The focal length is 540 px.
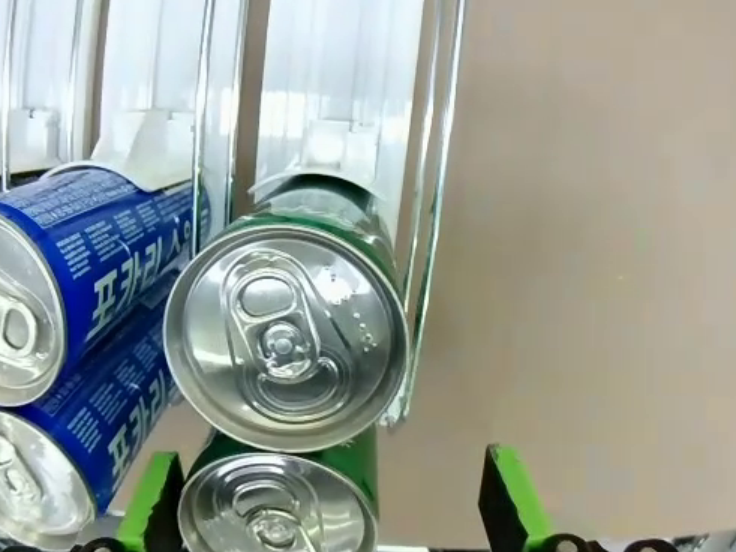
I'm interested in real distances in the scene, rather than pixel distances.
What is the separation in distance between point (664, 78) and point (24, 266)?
270 mm

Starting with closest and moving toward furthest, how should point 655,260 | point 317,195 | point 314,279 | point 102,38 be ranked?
point 314,279
point 317,195
point 102,38
point 655,260

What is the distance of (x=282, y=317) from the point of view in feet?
0.358

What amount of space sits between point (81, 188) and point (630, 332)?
26.0cm

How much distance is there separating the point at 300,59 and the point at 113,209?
0.114m

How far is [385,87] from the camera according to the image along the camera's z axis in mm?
225

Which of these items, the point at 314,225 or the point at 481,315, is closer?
the point at 314,225

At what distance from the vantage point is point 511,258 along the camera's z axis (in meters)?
0.253

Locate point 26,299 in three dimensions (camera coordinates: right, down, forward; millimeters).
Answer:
(-79, 5, 110)

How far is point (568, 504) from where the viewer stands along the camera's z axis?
0.300 m

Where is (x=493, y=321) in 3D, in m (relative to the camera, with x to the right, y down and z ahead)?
(0.062, 0.022, 0.263)

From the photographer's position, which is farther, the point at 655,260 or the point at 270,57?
the point at 655,260

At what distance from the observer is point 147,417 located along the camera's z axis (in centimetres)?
16.8

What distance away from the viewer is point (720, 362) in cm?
27.3

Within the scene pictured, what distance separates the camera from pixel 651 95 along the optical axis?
0.230 m

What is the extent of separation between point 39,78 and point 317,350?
0.695 ft

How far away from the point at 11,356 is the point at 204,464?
56 mm

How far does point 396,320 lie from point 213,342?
38mm

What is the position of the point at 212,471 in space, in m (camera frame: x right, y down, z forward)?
(-0.037, 0.047, 0.121)

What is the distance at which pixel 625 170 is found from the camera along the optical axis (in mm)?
241

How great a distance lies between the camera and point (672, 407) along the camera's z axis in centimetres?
28.1

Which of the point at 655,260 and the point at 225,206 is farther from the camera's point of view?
the point at 655,260

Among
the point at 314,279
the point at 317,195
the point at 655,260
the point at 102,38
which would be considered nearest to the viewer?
the point at 314,279
